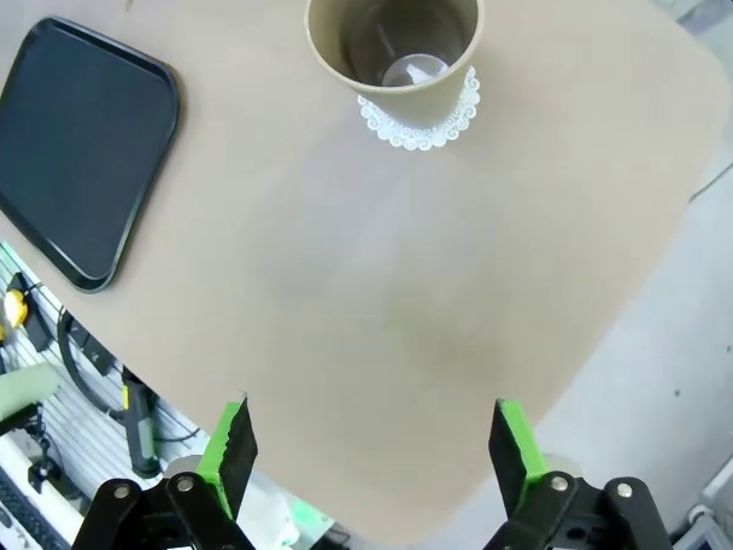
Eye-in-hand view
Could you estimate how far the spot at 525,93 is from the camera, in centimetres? 31.9cm
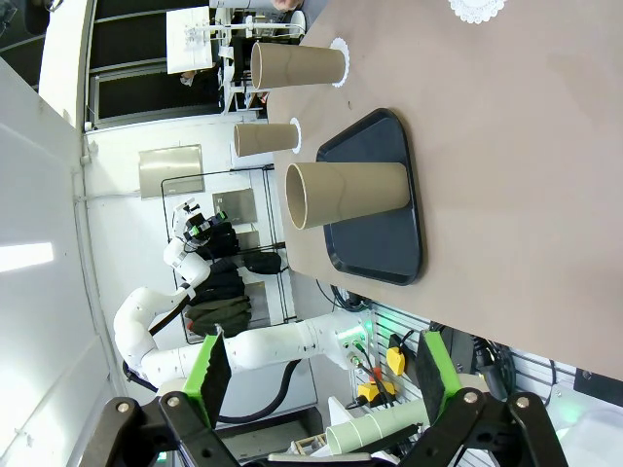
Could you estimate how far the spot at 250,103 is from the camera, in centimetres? 346.0cm
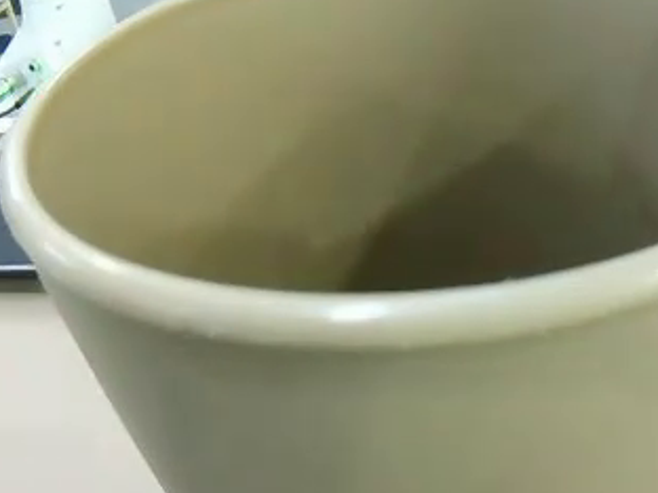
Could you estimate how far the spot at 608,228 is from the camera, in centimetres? 10.8cm
